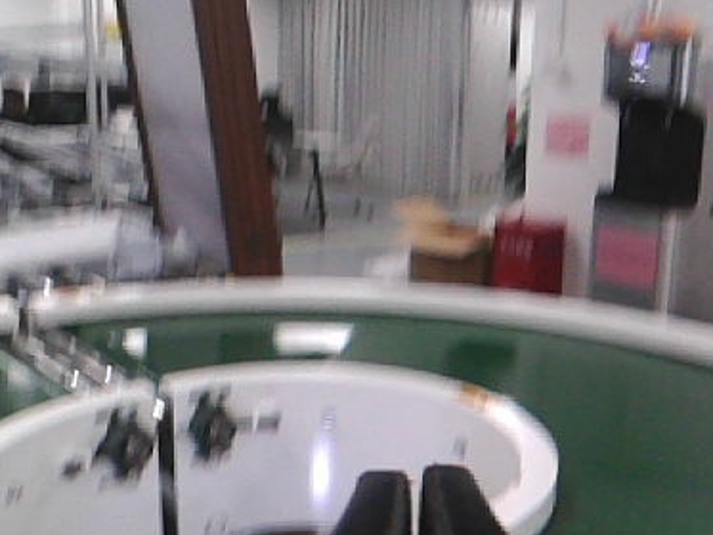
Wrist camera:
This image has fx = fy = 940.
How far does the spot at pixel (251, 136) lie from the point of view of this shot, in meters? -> Looks like 2.230 m.
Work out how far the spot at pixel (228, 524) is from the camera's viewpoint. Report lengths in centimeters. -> 129.0 cm or so.
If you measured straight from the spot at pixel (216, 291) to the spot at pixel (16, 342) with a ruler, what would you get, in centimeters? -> roughly 38.8 cm
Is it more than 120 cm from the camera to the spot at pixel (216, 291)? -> Yes
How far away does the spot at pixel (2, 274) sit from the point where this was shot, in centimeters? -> It's about 206.7 cm away.
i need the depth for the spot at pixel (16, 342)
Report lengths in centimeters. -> Depth: 157.0 cm.
